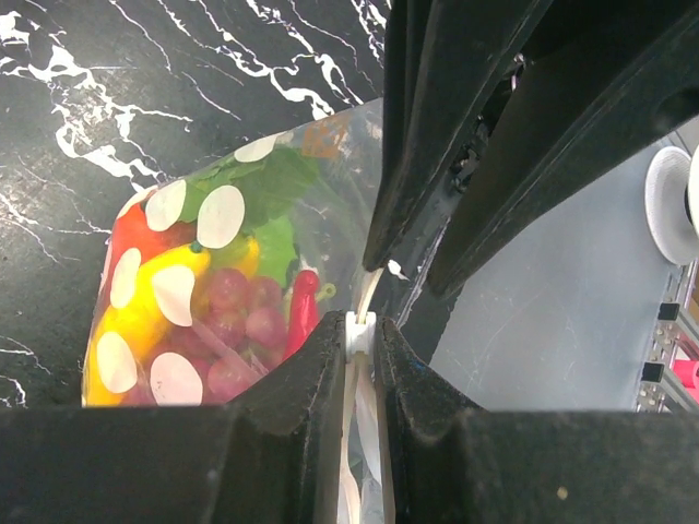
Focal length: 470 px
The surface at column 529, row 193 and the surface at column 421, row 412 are 0.060 m apart.
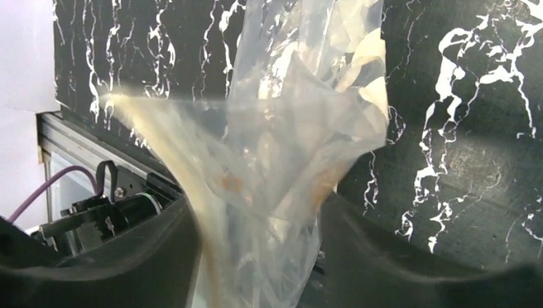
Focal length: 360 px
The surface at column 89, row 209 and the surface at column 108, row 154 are 0.165 m apart.
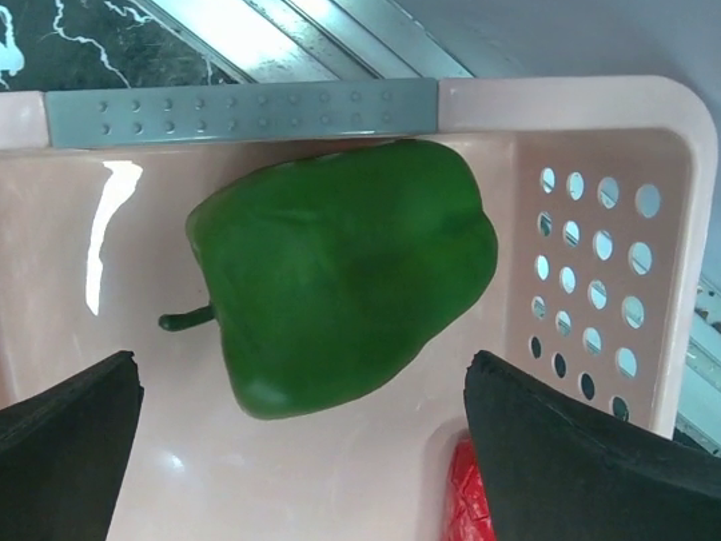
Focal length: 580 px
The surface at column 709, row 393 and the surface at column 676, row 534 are 0.238 m apart.
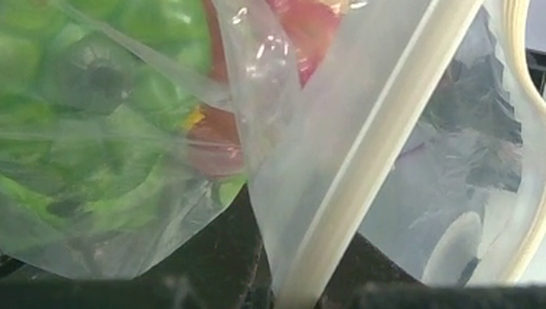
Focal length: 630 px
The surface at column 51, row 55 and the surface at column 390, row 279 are 0.131 m apart.
